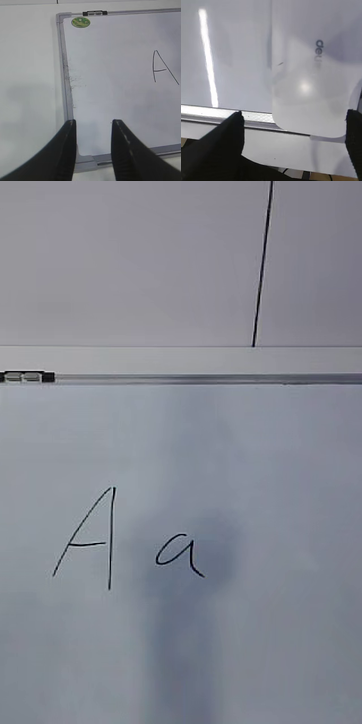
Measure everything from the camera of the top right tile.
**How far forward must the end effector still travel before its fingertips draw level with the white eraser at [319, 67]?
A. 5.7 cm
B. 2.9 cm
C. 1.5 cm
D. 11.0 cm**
C.

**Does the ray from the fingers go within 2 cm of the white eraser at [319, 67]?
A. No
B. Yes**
A.

